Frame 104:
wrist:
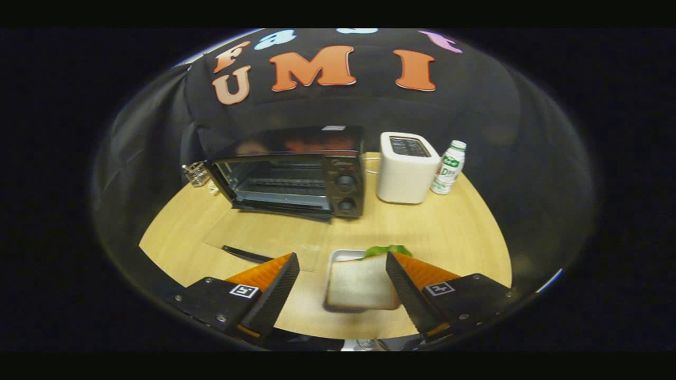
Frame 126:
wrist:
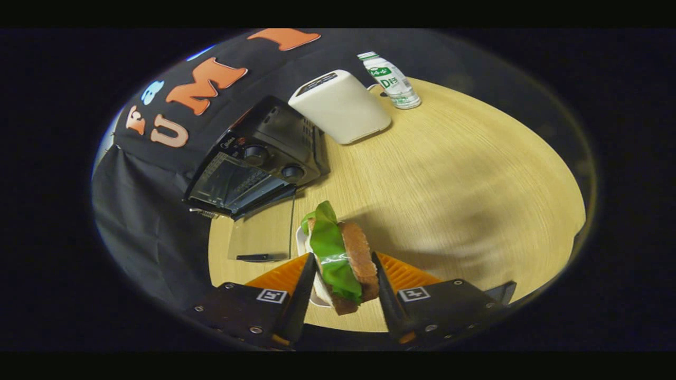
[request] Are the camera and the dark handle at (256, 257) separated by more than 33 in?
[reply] nope
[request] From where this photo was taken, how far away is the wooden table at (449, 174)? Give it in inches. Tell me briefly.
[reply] Close to 7.5 in.
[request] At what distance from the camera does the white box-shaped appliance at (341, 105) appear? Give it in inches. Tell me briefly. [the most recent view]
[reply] Looks like 9.3 in.
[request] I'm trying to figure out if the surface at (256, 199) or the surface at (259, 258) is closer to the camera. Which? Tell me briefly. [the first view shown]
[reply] It looks like the surface at (259, 258) is nearer.
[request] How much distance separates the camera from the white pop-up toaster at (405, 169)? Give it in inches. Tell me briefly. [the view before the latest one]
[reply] Depth: 13.2 in.
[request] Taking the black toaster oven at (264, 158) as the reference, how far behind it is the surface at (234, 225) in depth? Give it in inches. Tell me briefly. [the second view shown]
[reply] Depth difference is 11.1 in.
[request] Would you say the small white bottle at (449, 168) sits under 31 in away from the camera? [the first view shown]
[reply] yep
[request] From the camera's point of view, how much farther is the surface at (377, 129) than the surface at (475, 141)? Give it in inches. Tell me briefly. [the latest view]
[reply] My estimate is 4.1 in.
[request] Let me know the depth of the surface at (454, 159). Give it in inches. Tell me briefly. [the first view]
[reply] 14.1 in from the camera.
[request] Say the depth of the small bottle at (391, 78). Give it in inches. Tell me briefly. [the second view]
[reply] About 9.1 in.
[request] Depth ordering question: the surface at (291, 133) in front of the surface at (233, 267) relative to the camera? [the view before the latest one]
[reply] nope
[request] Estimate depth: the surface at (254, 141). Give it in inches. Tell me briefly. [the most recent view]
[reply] Around 7.8 in.
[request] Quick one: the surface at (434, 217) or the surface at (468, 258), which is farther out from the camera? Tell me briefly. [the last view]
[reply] The surface at (434, 217).
